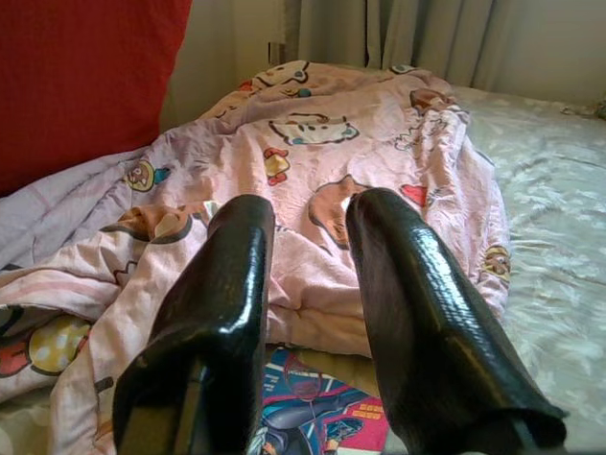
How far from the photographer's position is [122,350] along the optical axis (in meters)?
0.386

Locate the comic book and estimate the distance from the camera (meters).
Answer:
(312,419), 0.396 meters

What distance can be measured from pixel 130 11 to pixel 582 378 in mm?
797

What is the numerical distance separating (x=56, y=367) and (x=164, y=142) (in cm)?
49.0

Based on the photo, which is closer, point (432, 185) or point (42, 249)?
point (42, 249)

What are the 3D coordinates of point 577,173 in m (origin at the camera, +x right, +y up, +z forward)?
(0.626, 0.124, 0.880)

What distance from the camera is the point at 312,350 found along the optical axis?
45.5 cm

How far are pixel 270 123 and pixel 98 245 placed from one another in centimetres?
54.7

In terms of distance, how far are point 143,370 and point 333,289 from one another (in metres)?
0.389

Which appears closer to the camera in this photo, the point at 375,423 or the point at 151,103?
the point at 375,423

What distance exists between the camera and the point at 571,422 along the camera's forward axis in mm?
426

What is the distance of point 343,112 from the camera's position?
3.194 ft

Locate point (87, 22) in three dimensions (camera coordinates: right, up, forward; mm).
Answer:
(-303, 287, 532)

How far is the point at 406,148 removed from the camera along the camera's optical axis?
0.858 m

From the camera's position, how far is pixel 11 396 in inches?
15.04

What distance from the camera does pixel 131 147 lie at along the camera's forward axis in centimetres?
76.4

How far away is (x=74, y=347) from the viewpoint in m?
0.414

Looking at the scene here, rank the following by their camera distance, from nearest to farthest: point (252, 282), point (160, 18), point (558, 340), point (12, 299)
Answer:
point (252, 282), point (12, 299), point (558, 340), point (160, 18)
